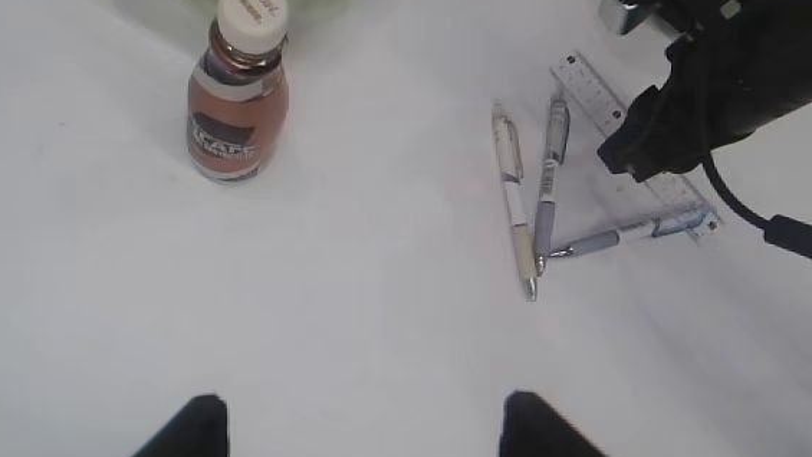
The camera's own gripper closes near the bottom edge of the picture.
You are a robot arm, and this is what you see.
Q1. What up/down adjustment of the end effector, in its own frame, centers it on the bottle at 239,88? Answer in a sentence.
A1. In the gripper frame, the vertical correction needed to align with the bottle at 239,88 is 2.4 centimeters up.

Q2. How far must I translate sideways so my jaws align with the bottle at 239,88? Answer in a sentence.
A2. With respect to the gripper tips, the lateral displacement of the bottle at 239,88 is 6.3 centimeters left.

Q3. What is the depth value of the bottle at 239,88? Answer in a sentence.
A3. From where the picture was taken, the bottle at 239,88 is about 36.0 centimeters away.

